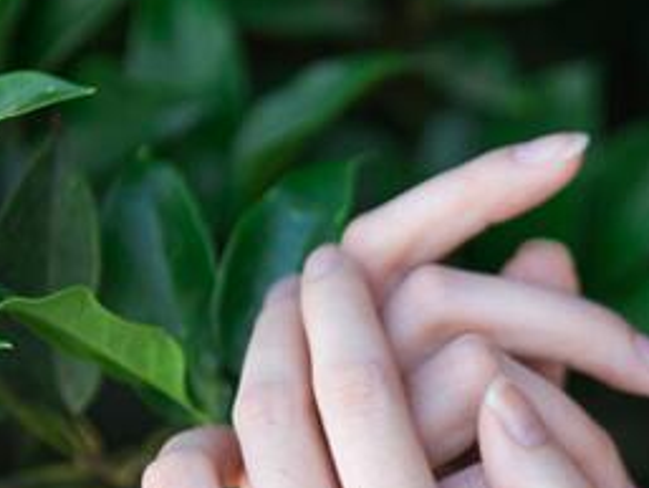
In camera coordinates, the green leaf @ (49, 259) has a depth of 21.3in.
